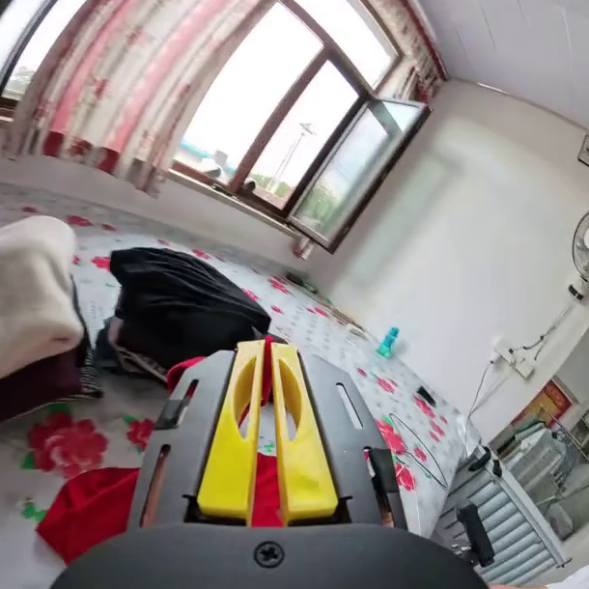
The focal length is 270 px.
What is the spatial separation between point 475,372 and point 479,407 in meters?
0.233

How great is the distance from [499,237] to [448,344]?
79.0cm

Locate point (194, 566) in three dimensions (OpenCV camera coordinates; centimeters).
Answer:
(-1.9, 5.2, 3.3)

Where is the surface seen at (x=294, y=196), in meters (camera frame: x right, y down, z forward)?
(0.011, -0.800, 2.176)

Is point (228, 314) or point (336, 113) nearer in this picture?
point (228, 314)

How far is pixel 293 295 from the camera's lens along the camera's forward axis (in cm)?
186.6

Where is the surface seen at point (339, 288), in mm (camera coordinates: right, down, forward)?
(371, -59, 2259)

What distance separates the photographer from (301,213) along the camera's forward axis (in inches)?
87.58

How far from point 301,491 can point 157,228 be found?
170.4 cm

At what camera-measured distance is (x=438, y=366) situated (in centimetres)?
165.2

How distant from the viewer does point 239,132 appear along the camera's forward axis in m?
1.775

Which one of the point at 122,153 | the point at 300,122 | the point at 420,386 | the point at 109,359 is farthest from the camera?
the point at 300,122

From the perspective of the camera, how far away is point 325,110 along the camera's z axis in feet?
6.358

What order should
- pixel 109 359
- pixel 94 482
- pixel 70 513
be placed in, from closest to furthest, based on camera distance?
1. pixel 70 513
2. pixel 94 482
3. pixel 109 359

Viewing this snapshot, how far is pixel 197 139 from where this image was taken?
1.658 m

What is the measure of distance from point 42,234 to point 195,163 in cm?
164.1

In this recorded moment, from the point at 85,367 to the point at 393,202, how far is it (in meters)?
2.179

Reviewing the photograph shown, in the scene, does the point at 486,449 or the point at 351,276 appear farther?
the point at 351,276

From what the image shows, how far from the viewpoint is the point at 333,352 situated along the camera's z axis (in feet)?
4.446

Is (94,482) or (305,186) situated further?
(305,186)

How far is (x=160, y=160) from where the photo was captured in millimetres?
1260

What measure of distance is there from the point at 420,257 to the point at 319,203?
35.72 inches

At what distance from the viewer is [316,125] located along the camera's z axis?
1970mm
